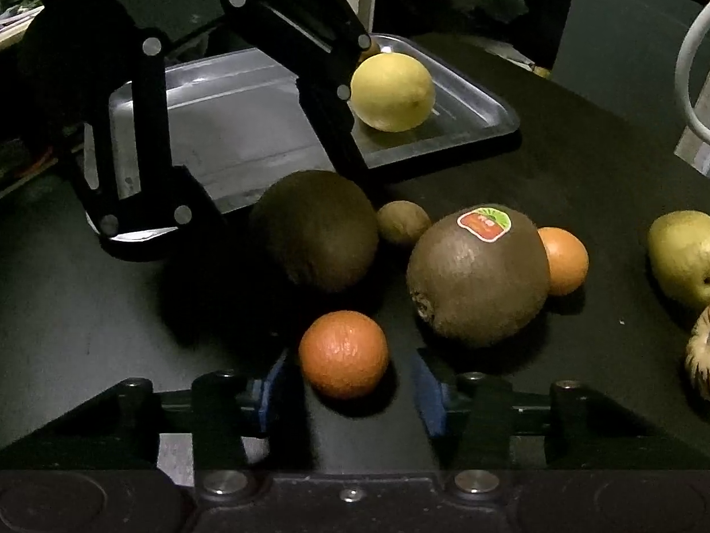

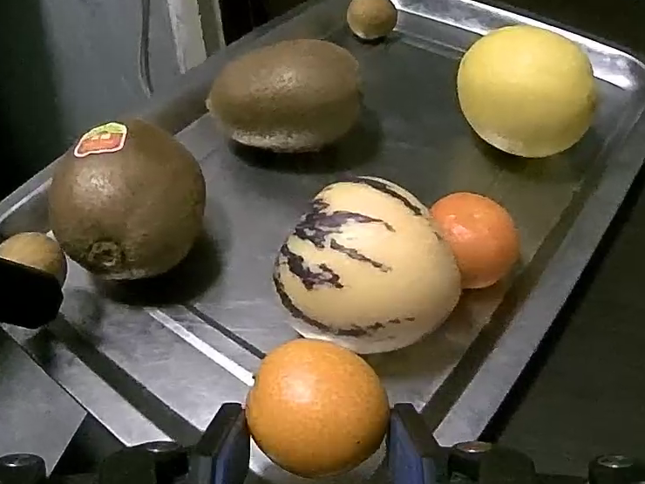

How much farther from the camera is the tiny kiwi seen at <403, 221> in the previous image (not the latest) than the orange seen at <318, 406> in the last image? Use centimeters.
6.4 centimeters
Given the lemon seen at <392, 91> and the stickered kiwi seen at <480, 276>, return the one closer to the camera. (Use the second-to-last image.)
the stickered kiwi
